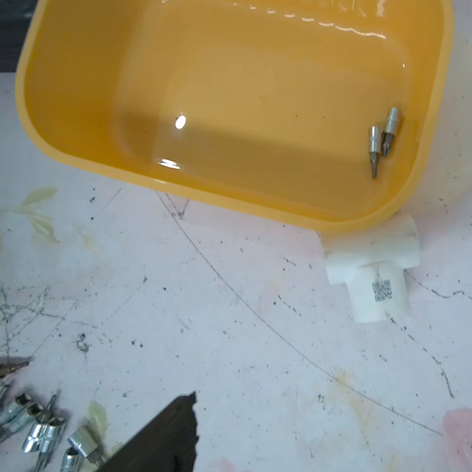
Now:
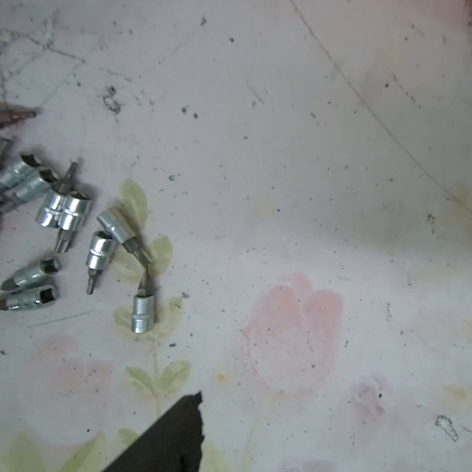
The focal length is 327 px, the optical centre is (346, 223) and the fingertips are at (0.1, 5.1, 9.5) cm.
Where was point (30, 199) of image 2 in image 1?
[20, 429]
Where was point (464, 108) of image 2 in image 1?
[332, 311]
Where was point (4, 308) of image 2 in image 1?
out of view
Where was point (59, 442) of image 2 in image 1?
out of view
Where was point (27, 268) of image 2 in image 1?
out of view
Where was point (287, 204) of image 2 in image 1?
[211, 403]
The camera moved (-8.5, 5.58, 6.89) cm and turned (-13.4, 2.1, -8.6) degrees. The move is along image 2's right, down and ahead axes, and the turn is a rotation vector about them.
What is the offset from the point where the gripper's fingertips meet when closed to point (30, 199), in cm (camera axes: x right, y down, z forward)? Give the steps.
In image 1: (20, 429)
Lens distortion: small, but non-square pixels can throw off triangulation
Estimated depth ~ 17.2 cm
Right of the camera = (x - centre x) * depth / focal length = (30 - 346) * 17.2 / 327 = -16.6 cm
Down from the camera = (y - centre y) * depth / focal length = (199 - 223) * 17.2 / 327 = -1.3 cm
From the fingertips = (right, down, depth) - fingertips = (-16.6, -1.3, 17.2) - (0.1, 5.1, 9.5) = (-16.7, -6.4, 7.7) cm
Would closing now pinch that exact spot? no
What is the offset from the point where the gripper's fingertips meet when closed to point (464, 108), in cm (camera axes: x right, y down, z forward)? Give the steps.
In image 1: (332, 311)
Lens distortion: small
Corrected for the turn = (332, 311) rotated by (13.4, -2.1, 8.6) degrees = (314, 229)
Disparity in x = 314 - 464 = -150 px
Pixels from centre = 314 - 346 = -32 px
Depth = (focal length * move right - pixels from centre * move ahead) / disparity = (327 * (-8.5) - (-32) * 6.89) / (-150) = (-2779.5 - (-220.48)) / (-150) = -2559.02 / (-150) = 17.1 cm
Right of the camera ~ 6.2 cm
Down from the camera ~ -5.6 cm
From the fingertips = (right, down, depth) - fingertips = (6.2, -5.6, 17.1) - (0.1, 5.1, 9.5) = (6.1, -10.7, 7.6) cm
Would closing now pinch that exact spot? no
